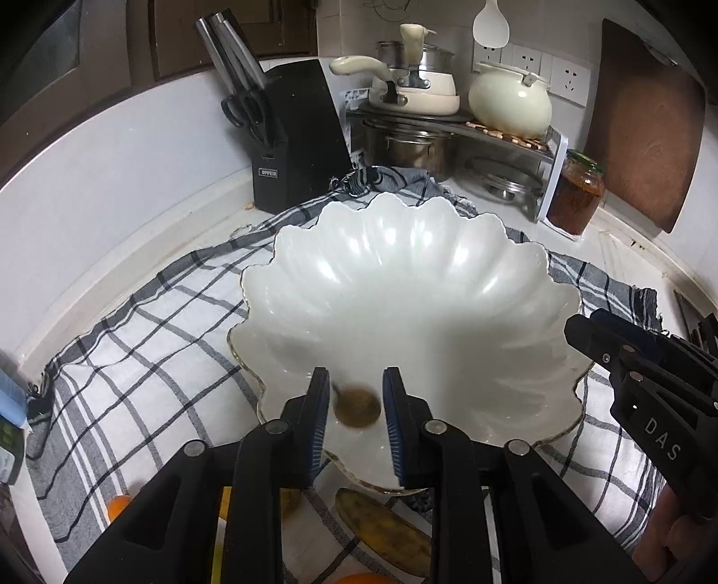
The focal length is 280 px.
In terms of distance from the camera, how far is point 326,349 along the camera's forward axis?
23.3 cm

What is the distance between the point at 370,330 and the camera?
249mm

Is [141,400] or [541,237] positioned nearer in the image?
[141,400]

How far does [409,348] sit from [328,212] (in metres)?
0.157

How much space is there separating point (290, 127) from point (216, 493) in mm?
378

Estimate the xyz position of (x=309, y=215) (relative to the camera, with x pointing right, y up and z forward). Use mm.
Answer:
(-67, 129, 382)

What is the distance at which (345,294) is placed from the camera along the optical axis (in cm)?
27.4

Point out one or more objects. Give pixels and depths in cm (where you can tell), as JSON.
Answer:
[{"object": "wooden board", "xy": [646, 126]}, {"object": "black knife block", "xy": [291, 139], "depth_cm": 31.6}, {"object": "banana", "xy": [386, 529], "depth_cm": 12.4}, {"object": "large white scalloped bowl", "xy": [412, 278], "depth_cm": 29.2}, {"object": "blurred brown fruit", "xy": [357, 407]}]

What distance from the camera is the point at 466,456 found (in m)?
0.060

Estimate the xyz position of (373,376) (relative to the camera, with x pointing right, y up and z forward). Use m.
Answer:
(0.014, -0.057, 0.218)

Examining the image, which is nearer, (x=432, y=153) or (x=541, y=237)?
(x=541, y=237)

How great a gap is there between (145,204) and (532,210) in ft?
2.169

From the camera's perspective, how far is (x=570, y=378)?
15.3 cm

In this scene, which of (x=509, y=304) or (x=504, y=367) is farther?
(x=509, y=304)

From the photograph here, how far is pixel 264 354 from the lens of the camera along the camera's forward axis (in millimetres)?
182

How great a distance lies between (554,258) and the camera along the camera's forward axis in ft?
1.022

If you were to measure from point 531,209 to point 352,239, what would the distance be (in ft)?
1.310

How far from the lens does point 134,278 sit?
0.306 metres
